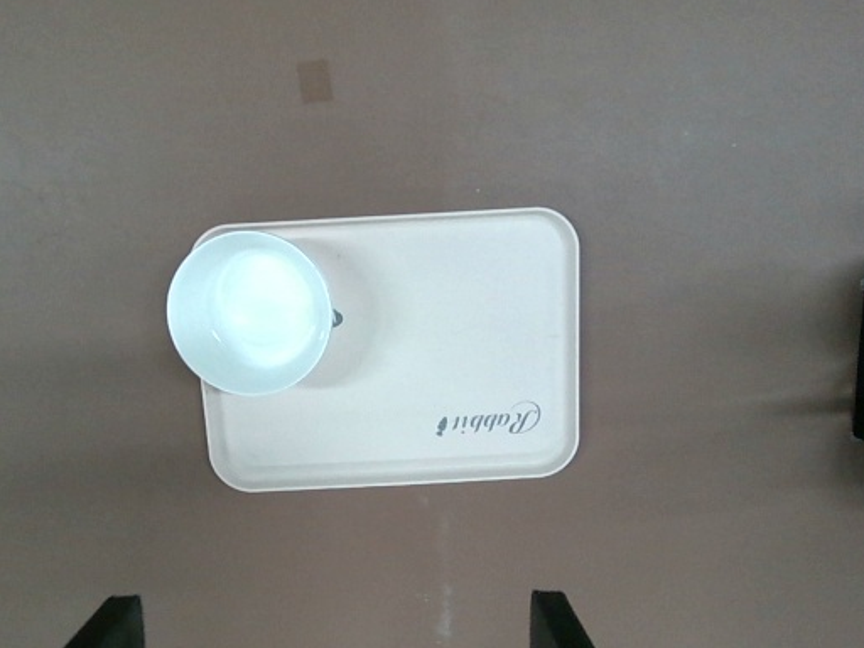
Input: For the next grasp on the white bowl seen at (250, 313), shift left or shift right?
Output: From the hand's current position, the white bowl is to the left.
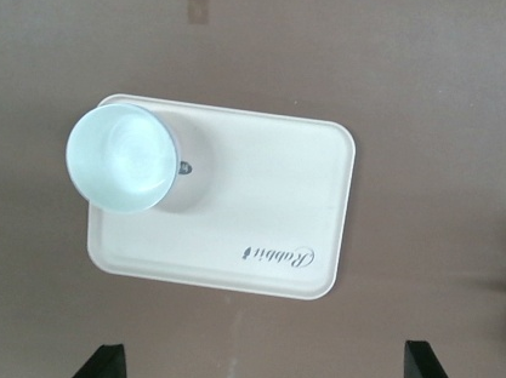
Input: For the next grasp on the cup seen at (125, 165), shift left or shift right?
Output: From the hand's current position, the cup seen at (125, 165) is to the left.
